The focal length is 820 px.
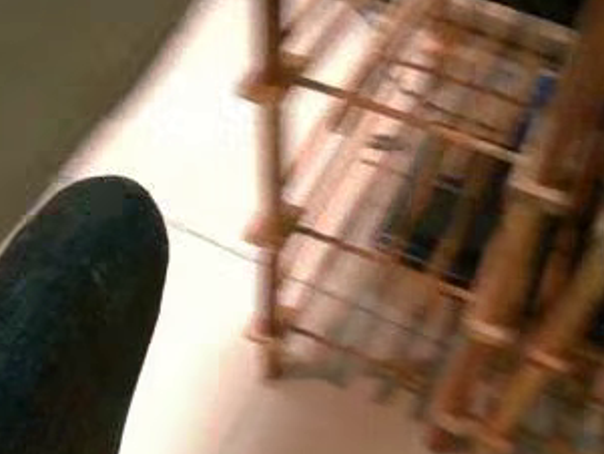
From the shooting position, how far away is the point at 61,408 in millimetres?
70

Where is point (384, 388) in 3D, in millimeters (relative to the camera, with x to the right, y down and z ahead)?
(91, 176, 900)

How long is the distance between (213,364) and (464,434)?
27.8 centimetres

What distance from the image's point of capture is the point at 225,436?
86.0cm

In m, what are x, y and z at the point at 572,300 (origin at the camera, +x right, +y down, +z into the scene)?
(0.199, 0.054, 0.592)

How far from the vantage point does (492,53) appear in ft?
3.30

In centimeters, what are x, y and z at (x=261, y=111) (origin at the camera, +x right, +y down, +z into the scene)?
(-3.0, -8.9, 62.0)

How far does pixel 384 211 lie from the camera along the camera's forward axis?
1.02 metres

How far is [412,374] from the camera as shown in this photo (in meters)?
0.90

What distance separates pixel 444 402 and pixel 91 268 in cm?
78.0

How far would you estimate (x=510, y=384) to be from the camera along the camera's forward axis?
742mm

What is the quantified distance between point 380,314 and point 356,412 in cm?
11.8

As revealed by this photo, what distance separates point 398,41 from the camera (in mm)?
720

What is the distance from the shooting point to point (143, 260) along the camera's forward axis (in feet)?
0.30

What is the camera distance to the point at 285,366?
909 mm

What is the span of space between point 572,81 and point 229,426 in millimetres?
555
